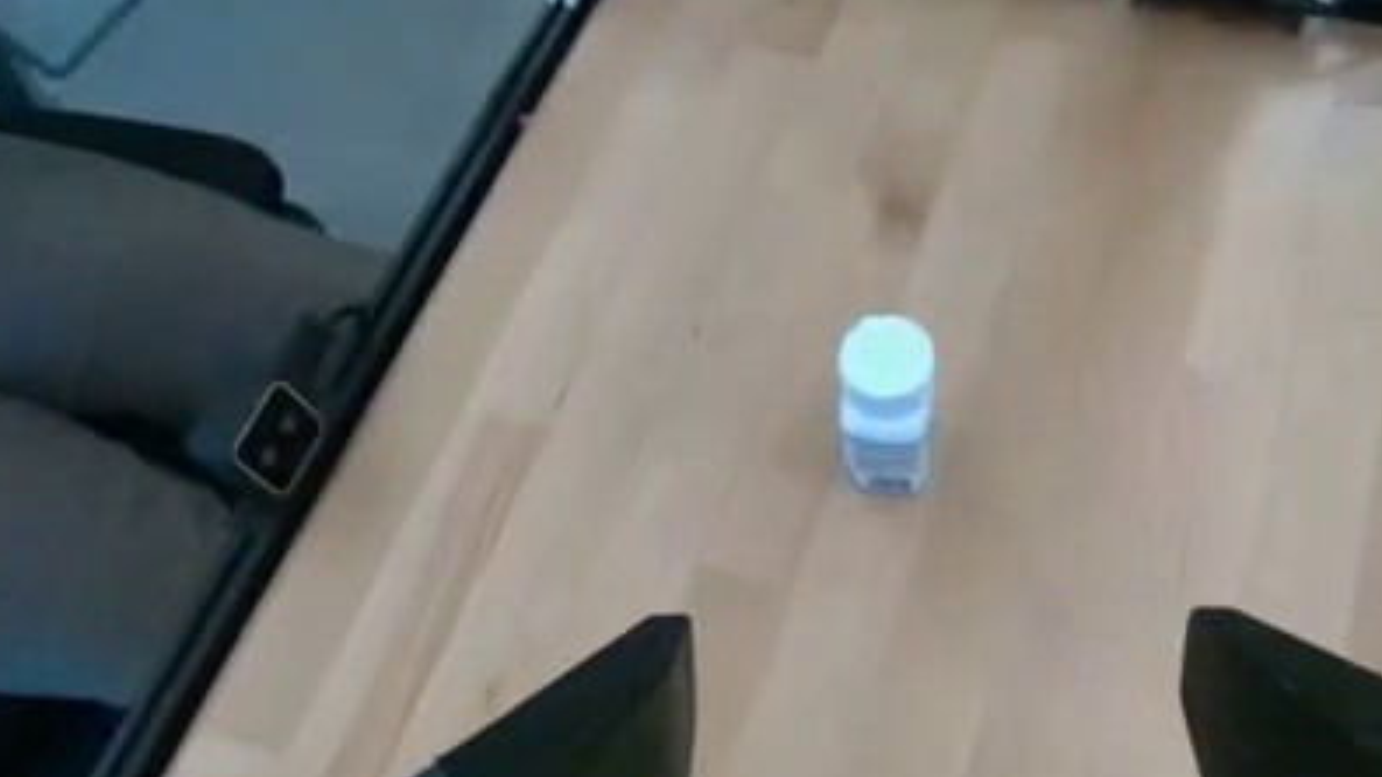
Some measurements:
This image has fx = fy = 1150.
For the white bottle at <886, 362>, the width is 1.5 inches.
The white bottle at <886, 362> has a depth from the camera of 18.2 inches.
